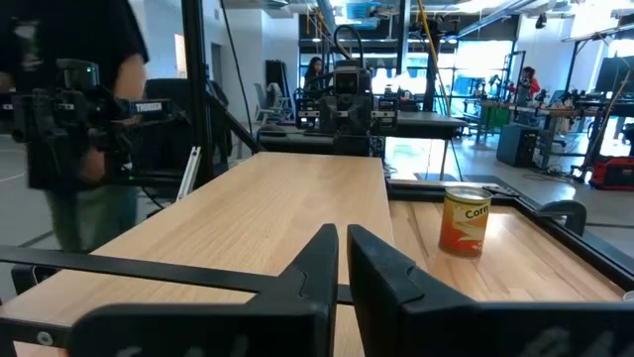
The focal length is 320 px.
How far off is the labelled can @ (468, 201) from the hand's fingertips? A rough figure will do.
43 centimeters
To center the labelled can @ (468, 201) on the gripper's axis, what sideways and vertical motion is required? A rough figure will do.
right 22 centimeters; down 14 centimeters
